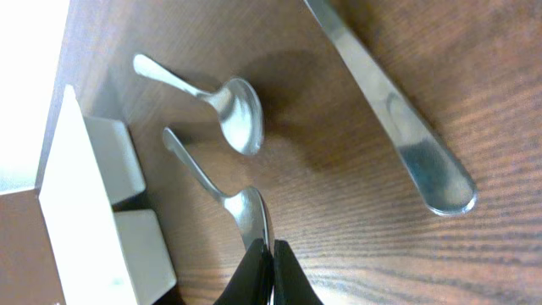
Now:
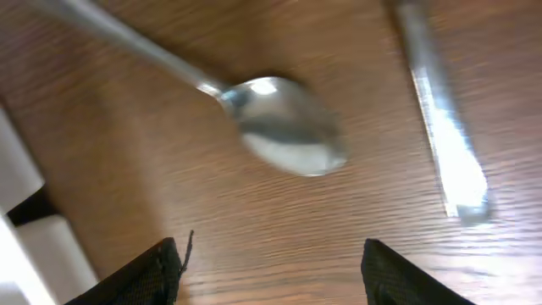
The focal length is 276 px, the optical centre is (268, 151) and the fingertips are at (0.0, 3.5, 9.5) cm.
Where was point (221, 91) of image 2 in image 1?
[210, 98]
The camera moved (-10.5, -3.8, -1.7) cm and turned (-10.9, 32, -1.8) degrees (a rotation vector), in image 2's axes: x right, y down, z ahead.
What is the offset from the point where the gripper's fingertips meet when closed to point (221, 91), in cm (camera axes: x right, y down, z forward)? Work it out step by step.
Same point in image 1: (210, 98)
Lens distortion: small
Without the rotation = (210, 98) rotated by (10.9, -32, 1.8) degrees = (-8, 2)
Parallax in x = -8 − 221 = -229 px
Pixels from centre = -8 − 268 = -276 px
Depth = (focal length × move right − pixels from centre × move ahead) / parallax = (276 × (-10.5) − (-276) × (-1.7)) / (-229) = (-2898 − 469.2) / (-229) = -3367.2 / (-229) = 14.7 cm
Right of the camera = (x − centre x) × depth / focal length = (221 − 268) × 14.7 / 276 = -2.5 cm
Down from the camera = (y − centre y) × depth / focal length = (91 − 151) × 14.7 / 276 = -3.2 cm
Offset = (right, down, depth) − fingertips = (-2.5, -3.2, 14.7) − (0.0, 3.5, 9.5) = (-2.5, -6.7, 5.2) cm
Between the fingers? no
